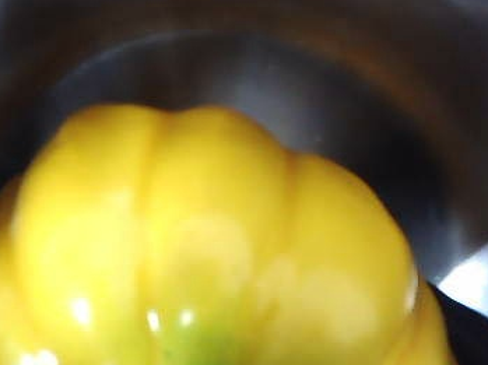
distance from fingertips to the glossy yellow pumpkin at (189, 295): 54 millimetres
